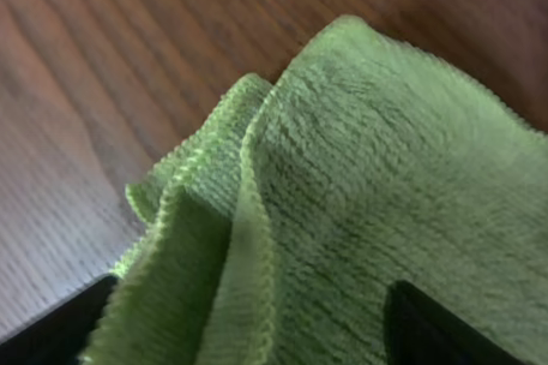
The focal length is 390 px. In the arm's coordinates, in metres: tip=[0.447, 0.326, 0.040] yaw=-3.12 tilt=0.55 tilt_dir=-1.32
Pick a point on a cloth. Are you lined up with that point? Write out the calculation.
Cloth: pixel (359, 179)
Going straight down, the gripper lands at: (271, 277)
Gap right in the picture ≈ 0.029 m
Gap up in the picture ≈ 0.033 m
Picture right, in the arm's axes = (cos(yaw), sin(yaw)) = (cos(-3.12), sin(-3.12)) = (-1.000, -0.022)
Picture up, in the arm's axes = (-sin(yaw), cos(yaw)) = (0.022, -1.000)
Move = gap right × picture right + gap up × picture up = 0.029 × (-1.000, -0.022) + 0.033 × (0.022, -1.000) = (-0.028, -0.034) m
Target = tip + move = (0.447, 0.326) + (-0.028, -0.034) = (0.419, 0.292) m
Distance to move = √((-0.028)² + (-0.034)²) = 0.044 m
Lined up (within 0.02 m)? 0.044 ≥ 0.02, so no
